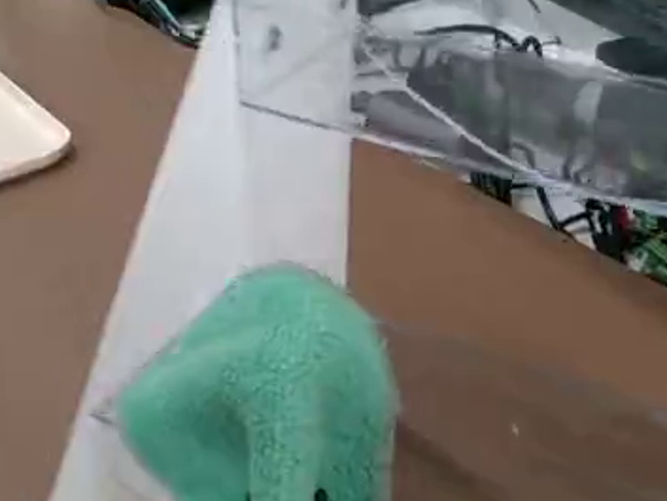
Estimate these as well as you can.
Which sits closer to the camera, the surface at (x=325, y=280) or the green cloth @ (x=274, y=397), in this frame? The green cloth @ (x=274, y=397).
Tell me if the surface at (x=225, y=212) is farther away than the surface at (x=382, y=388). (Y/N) Y.
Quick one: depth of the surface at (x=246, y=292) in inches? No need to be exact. 7 inches.
